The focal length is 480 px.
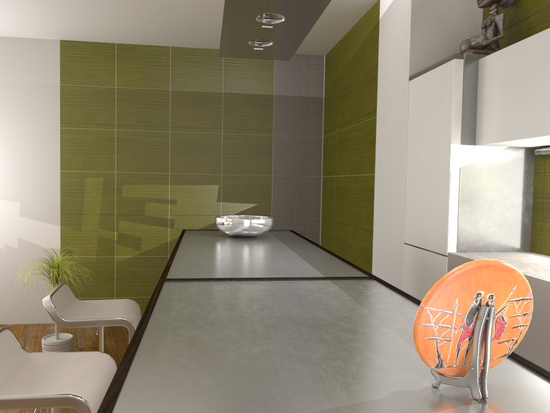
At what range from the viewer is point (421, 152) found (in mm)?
2736

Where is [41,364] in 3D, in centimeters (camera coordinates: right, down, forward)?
(-85, 58, 174)

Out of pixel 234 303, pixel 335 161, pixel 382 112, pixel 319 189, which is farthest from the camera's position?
pixel 319 189

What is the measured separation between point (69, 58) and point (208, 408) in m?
4.72

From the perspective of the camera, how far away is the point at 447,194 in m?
2.43

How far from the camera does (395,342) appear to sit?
877 mm

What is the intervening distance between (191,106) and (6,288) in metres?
2.53

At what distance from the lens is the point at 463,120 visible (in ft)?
7.90

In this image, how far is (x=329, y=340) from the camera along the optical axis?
0.89 meters

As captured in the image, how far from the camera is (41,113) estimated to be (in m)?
4.58

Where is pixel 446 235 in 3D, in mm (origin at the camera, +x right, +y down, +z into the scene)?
(879, 147, 2438)

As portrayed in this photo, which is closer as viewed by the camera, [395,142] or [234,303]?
[234,303]

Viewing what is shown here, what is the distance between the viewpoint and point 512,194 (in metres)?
2.47

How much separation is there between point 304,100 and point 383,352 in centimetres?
434

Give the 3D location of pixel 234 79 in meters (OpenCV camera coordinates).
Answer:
(-0.41, -1.29, 4.83)

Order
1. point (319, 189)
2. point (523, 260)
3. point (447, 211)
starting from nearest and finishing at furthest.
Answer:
point (523, 260), point (447, 211), point (319, 189)

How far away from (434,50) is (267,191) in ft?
7.91

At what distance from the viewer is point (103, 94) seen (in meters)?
4.65

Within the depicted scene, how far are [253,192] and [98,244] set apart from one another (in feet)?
5.34

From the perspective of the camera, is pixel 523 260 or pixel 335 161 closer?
pixel 523 260

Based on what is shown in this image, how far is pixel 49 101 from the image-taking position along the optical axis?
459 centimetres

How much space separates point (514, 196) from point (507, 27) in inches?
39.4

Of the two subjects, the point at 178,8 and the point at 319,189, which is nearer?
the point at 178,8
